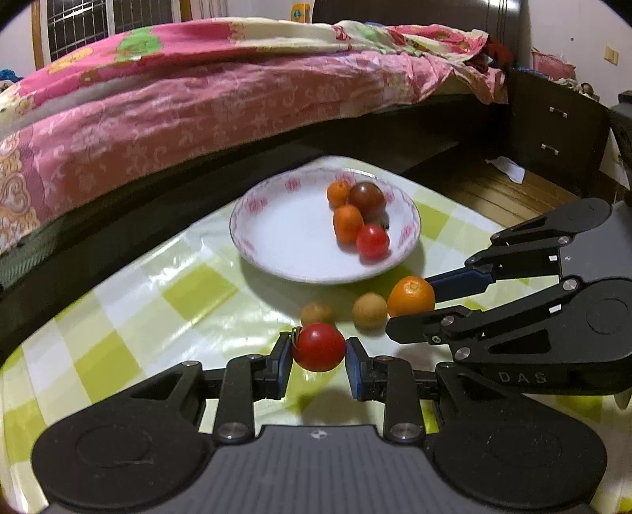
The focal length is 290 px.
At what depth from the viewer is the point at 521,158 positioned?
1078mm

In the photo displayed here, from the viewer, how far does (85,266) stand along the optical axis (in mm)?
237

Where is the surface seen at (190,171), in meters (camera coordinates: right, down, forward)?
(-0.144, -0.114, 0.297)

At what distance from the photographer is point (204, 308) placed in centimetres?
23.7

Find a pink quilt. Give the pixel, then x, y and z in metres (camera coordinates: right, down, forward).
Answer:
(197, 99), at (-0.134, -0.193, 0.265)

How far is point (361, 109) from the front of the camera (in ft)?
1.419

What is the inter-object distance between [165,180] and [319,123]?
0.238 metres

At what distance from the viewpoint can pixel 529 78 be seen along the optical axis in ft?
2.675

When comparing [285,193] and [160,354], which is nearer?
[160,354]

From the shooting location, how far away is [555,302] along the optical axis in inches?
3.57

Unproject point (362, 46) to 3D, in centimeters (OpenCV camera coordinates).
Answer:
(8.7, -44.3, 44.3)

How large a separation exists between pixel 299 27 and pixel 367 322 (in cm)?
47.2

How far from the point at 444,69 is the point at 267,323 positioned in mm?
680

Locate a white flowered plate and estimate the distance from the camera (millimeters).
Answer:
(284, 237), 289 millimeters

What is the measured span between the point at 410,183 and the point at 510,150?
1181 mm

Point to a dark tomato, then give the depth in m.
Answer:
(366, 196), 0.281 m

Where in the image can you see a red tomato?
(372, 242)

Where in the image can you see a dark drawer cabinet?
[553,131]

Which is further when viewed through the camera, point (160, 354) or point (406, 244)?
point (406, 244)

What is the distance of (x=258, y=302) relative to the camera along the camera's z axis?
0.243m

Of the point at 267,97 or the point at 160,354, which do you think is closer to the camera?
the point at 160,354

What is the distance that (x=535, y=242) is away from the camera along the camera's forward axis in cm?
12.8
